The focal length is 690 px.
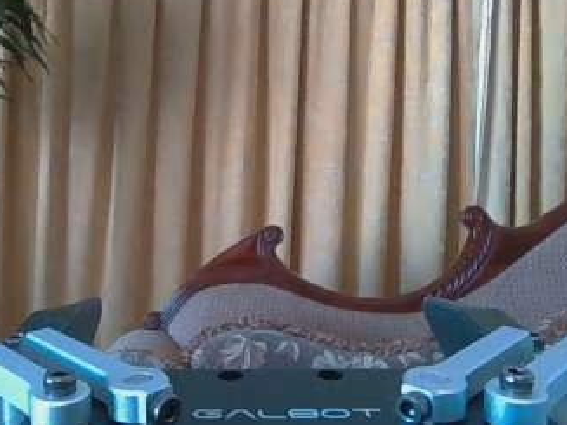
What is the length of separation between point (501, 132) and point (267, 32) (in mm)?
901

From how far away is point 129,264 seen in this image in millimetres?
2505

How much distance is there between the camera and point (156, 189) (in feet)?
8.151

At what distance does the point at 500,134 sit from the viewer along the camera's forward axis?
2447 mm

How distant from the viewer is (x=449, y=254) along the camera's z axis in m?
2.453

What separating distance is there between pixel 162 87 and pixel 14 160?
612mm

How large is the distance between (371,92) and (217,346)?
3.846ft

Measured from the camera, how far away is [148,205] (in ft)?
8.178

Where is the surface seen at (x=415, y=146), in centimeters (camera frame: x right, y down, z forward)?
(46.1, -23.6, 244.2)

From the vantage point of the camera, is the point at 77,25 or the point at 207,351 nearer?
the point at 207,351

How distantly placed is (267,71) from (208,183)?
1.497 ft

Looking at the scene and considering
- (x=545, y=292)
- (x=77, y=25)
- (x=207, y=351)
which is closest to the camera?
(x=207, y=351)

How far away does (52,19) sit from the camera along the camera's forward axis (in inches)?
94.68

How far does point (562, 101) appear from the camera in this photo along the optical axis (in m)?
2.476

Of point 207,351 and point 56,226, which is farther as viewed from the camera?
point 56,226

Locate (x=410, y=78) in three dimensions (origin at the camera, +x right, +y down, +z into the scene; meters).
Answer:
(0.446, -0.477, 2.432)

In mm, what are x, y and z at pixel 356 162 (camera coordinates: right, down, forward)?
(256, -183, 2458)

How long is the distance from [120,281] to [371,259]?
918 millimetres

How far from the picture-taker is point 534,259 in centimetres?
192.4

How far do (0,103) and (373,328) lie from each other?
1561mm

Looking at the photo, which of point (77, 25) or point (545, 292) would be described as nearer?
point (545, 292)

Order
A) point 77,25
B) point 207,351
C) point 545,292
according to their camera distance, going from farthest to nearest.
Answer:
point 77,25
point 545,292
point 207,351

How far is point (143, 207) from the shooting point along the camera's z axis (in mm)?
2491
